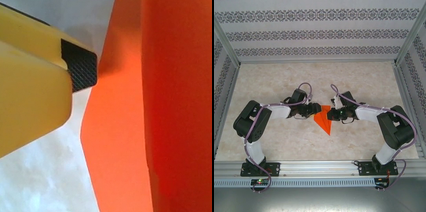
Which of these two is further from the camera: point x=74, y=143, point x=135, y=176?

point x=74, y=143

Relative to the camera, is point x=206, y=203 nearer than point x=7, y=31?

yes

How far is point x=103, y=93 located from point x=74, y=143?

3.6 cm

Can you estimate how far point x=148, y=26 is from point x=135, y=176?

6.4 cm

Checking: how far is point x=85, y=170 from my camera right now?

16.2 cm

